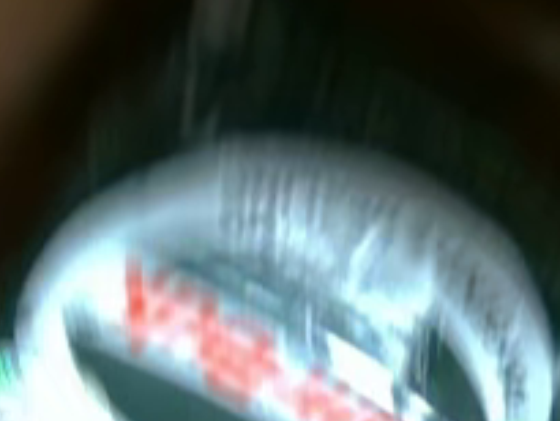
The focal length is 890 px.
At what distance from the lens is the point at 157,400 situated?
3.77 inches

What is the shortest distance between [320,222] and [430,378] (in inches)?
0.81

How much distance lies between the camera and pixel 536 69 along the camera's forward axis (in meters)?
0.100

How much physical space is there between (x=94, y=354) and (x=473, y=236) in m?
0.041

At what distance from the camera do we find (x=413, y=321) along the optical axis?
0.290 feet

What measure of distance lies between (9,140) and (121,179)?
27mm

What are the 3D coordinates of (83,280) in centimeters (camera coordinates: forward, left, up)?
(9.1, 2.0, -0.7)

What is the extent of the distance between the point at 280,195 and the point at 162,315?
0.059 feet

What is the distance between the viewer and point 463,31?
0.327 ft

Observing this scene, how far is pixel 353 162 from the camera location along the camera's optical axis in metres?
0.087

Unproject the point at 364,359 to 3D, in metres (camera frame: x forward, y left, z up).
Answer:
(0.091, -0.009, -0.015)

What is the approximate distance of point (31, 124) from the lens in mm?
110

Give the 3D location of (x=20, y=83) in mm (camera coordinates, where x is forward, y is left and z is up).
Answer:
(108, 30, 15)

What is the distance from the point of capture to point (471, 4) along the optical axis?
3.87 inches

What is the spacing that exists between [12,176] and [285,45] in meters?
0.041

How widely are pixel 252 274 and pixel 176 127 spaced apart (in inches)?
0.66

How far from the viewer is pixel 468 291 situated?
3.42 inches

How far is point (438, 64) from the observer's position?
10.2cm
